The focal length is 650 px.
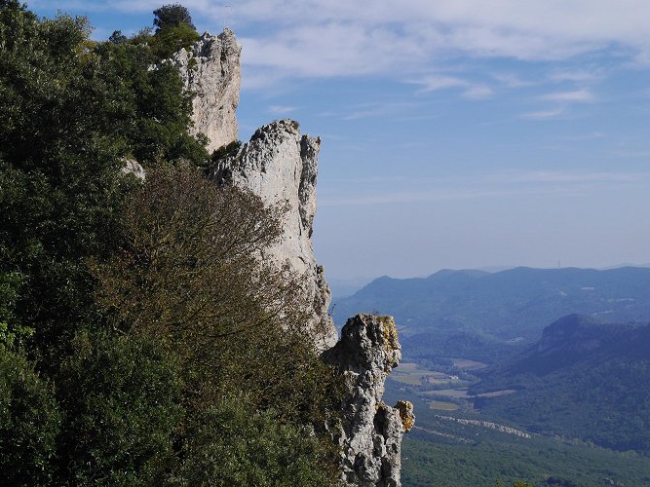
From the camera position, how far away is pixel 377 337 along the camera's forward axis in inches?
1063

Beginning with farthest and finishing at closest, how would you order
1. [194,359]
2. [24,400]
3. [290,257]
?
[290,257]
[194,359]
[24,400]

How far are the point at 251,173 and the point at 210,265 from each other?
41.9ft

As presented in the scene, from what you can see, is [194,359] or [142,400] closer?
[142,400]

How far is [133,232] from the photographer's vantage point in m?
24.1

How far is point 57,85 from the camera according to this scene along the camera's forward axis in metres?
24.9

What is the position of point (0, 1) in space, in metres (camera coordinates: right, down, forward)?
(-14.61, -10.90, 29.43)

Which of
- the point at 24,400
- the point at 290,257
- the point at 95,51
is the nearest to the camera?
the point at 24,400

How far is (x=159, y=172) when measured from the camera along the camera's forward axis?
28077 millimetres

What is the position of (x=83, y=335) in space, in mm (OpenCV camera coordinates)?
(-7448, 2837, 20155)

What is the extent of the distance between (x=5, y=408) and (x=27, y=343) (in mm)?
6065

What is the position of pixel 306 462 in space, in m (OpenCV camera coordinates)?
(-0.53, 6.22, 18.61)

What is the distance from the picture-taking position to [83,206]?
77.7ft

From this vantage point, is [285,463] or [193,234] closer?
[285,463]

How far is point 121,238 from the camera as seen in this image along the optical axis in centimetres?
2506

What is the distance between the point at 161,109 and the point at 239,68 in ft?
52.8

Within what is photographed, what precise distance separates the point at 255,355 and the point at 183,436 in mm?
4580

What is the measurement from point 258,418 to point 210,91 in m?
39.5

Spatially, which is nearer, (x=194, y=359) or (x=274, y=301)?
(x=194, y=359)

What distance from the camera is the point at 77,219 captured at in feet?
77.9

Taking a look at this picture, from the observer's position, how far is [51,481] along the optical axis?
17686mm

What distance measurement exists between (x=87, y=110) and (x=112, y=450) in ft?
46.3

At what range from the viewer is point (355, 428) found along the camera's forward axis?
2557 cm
